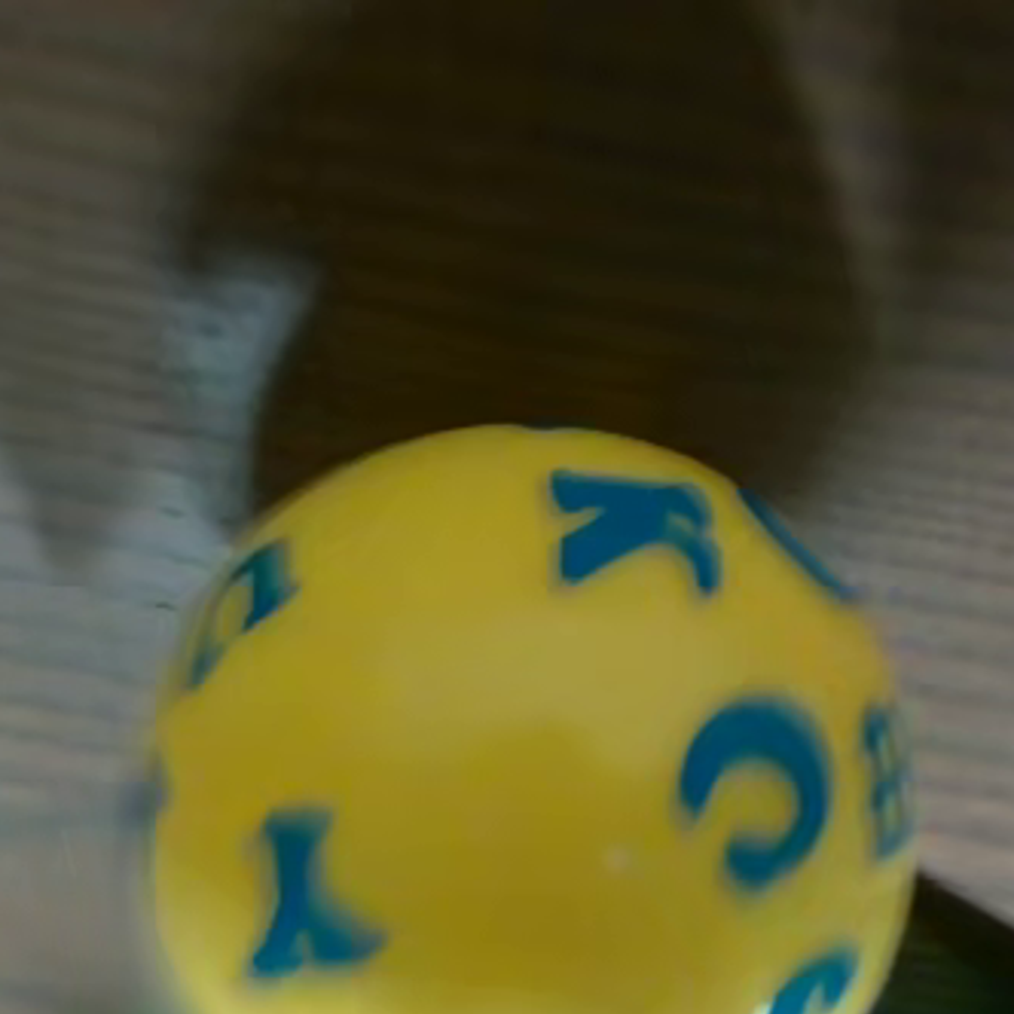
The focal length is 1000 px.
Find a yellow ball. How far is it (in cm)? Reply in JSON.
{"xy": [529, 871], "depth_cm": 6.3}
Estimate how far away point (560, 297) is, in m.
0.094
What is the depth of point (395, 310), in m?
0.096
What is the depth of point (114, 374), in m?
0.102
